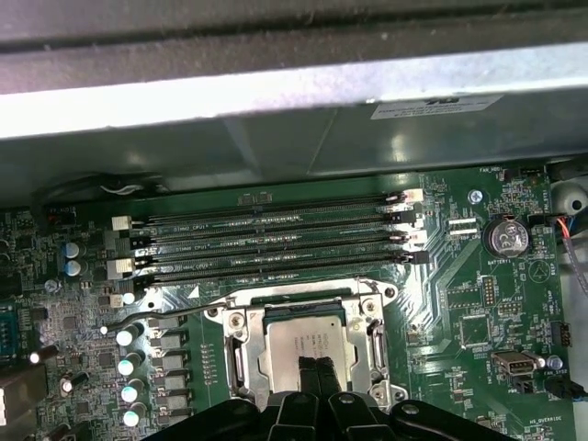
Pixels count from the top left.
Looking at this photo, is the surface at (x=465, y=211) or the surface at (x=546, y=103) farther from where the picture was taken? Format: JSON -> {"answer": "surface at (x=465, y=211)"}
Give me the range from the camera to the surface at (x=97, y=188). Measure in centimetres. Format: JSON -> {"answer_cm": 17.3}
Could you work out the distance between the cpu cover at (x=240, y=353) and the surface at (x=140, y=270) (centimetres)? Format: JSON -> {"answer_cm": 6.6}
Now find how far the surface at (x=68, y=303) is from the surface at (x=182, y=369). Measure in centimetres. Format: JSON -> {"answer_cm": 6.9}
